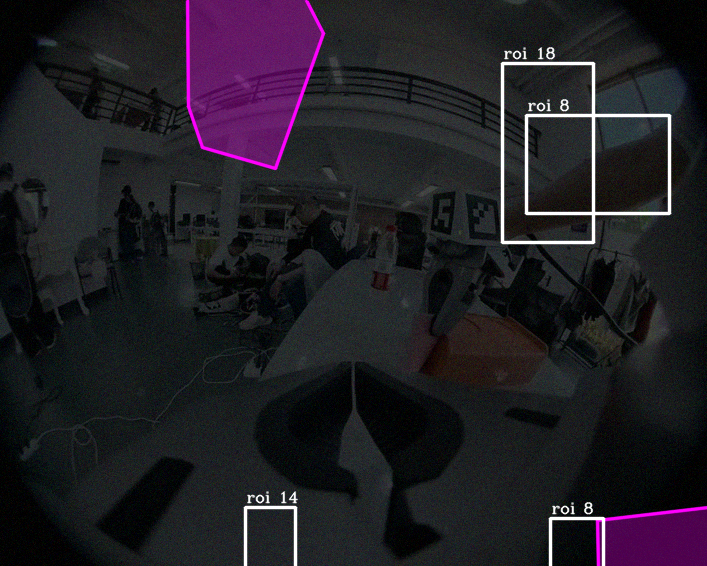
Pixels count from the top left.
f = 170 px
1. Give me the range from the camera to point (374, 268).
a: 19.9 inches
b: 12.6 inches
a: 19.9 inches
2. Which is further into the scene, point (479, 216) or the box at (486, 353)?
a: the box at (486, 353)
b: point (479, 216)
a: the box at (486, 353)
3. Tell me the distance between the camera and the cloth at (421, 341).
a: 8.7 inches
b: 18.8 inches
a: 8.7 inches
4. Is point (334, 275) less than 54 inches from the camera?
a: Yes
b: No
a: Yes
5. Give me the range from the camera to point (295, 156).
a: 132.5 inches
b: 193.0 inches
a: 132.5 inches
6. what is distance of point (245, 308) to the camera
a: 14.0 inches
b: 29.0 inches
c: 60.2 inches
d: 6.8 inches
c: 60.2 inches
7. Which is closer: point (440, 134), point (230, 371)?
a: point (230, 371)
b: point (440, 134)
a: point (230, 371)
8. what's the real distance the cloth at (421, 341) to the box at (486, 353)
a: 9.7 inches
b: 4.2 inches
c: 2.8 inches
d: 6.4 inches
b: 4.2 inches
